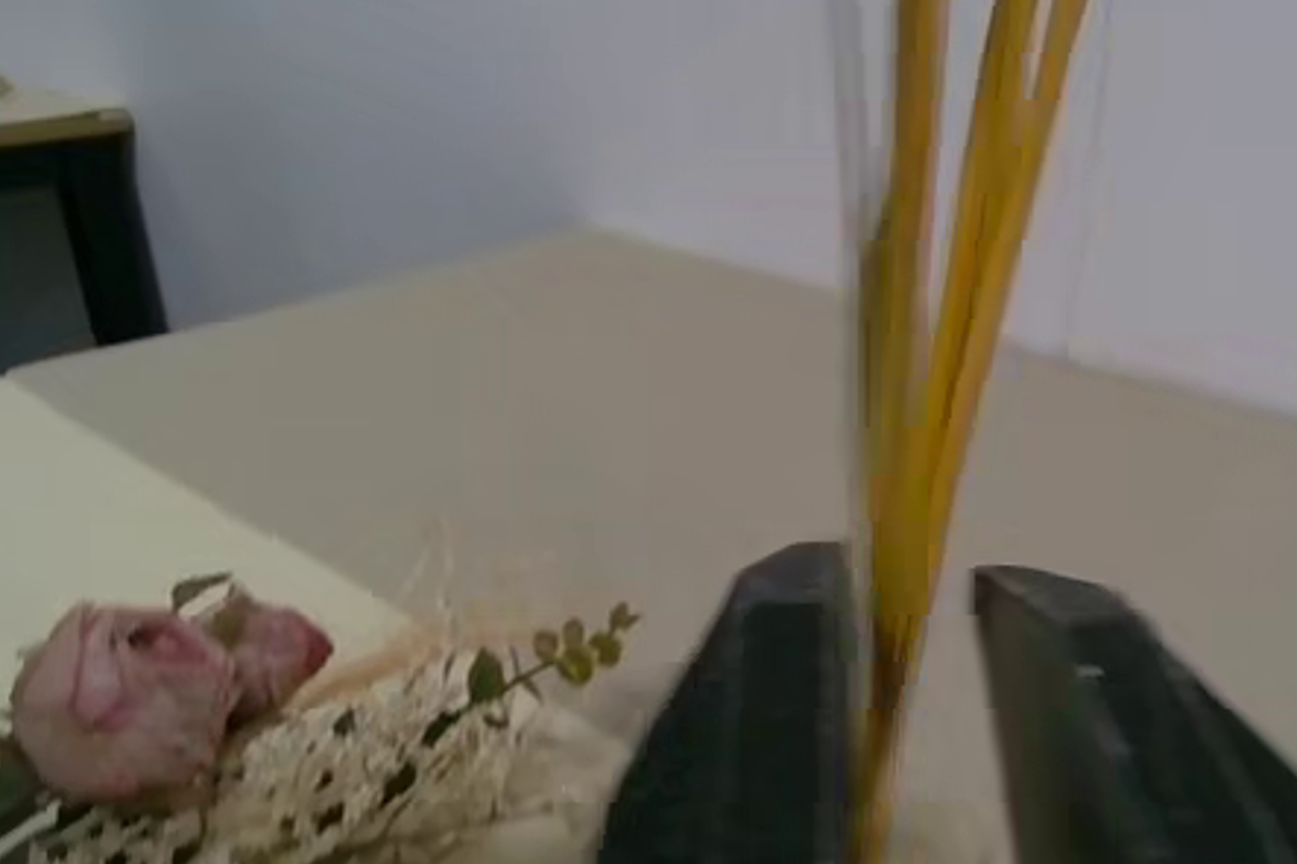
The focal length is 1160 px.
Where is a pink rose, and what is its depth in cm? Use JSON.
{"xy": [121, 701], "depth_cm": 23.4}
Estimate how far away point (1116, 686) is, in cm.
7.7
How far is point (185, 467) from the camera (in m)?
0.508
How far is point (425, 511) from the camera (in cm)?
48.5
